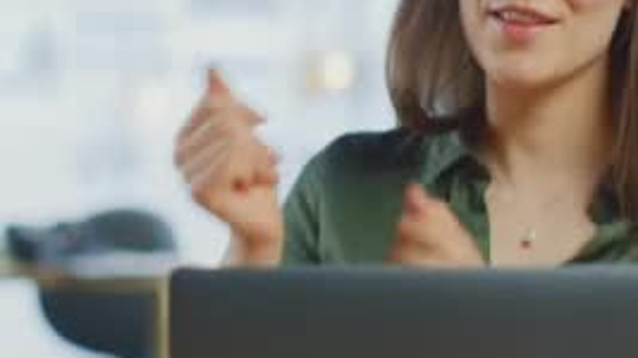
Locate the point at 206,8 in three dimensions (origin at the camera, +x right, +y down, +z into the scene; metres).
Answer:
(-0.34, -0.52, 7.44)

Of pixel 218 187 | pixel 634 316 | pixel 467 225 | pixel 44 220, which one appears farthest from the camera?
pixel 44 220

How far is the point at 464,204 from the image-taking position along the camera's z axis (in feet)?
7.60

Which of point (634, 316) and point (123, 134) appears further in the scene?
point (123, 134)

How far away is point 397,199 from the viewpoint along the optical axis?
2340 millimetres

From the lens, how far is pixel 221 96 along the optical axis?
6.23 ft

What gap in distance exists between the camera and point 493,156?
2334mm

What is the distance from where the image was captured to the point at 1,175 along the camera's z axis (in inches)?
285

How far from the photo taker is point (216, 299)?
1.54 m

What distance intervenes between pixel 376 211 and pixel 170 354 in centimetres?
79

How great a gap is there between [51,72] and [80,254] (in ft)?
3.32

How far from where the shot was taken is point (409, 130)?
7.75ft

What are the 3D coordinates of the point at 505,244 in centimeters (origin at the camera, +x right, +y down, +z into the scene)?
(18, 6, 229)

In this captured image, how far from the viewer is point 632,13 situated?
2256 mm

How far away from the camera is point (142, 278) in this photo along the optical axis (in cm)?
619

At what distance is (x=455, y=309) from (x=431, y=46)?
848mm

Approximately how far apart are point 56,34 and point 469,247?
18.2 feet

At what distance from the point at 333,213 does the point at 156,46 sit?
5.07 m

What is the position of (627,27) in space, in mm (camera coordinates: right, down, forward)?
(290, -143, 2272)

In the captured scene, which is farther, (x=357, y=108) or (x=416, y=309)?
(x=357, y=108)

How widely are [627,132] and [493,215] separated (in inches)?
6.2

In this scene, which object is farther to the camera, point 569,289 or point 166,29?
point 166,29

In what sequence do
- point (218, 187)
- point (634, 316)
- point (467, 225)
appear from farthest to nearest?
point (467, 225) > point (218, 187) > point (634, 316)
